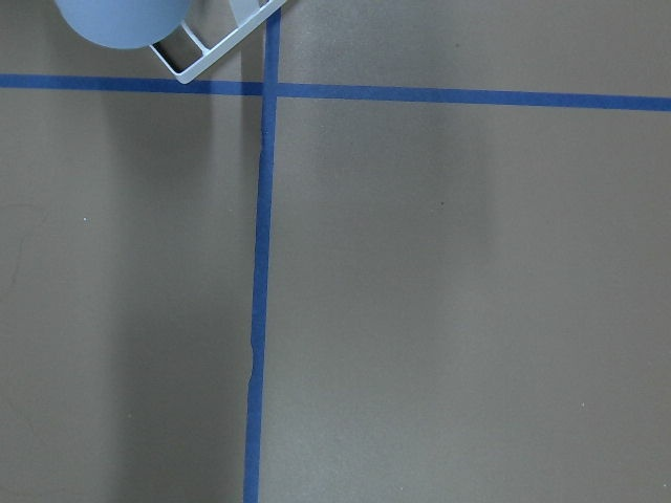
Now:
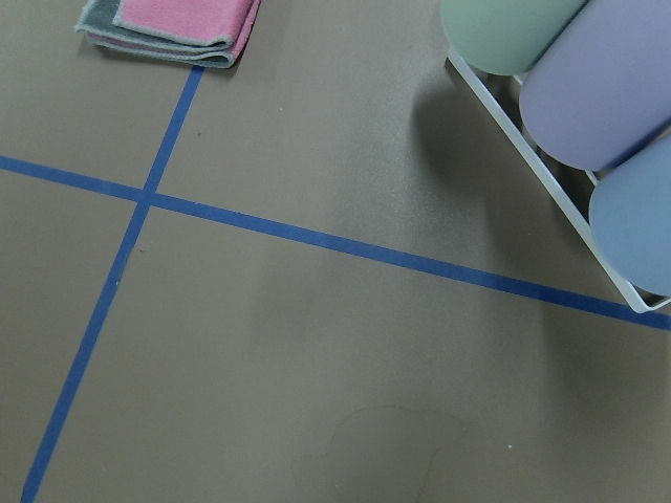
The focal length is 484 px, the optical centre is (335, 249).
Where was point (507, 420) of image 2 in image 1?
[81, 199]
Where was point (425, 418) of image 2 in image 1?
[10, 213]
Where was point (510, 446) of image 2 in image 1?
[85, 219]
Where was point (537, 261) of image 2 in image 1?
[93, 55]
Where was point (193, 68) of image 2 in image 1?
out of view
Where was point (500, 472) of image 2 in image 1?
[79, 241]
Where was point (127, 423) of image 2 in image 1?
out of view
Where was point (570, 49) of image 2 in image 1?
out of view
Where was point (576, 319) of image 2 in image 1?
[131, 100]
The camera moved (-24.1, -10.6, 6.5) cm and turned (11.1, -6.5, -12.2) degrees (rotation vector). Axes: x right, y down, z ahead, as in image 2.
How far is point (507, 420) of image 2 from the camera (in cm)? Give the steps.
In image 1: (81, 199)
Lens distortion: small
Without the rotation = (81, 199) rotated by (-11.1, 6.5, 12.2) degrees = (155, 249)
Parallax in x = 155 − 507 = -352 px
Pixels from centre = 155 − 335 = -180 px
Depth = (focal length × move right − pixels from centre × move ahead) ÷ parallax = (484 × (-24.1) − (-180) × 6.5) ÷ (-352) = (-11664.4 − (-1170)) ÷ (-352) = -10494.4 ÷ (-352) = 29.8 cm
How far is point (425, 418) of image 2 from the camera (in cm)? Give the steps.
In image 1: (10, 213)
Lens distortion: small
Without the rotation = (10, 213) rotated by (-11.1, 6.5, 12.2) degrees = (90, 248)
Parallax in x = 90 − 425 = -335 px
Pixels from centre = 90 − 335 = -245 px
Depth = (focal length × move right − pixels from centre × move ahead) ÷ parallax = (484 × (-24.1) − (-245) × 6.5) ÷ (-335) = (-11664.4 − (-1592.5)) ÷ (-335) = -10071.9 ÷ (-335) = 30.1 cm
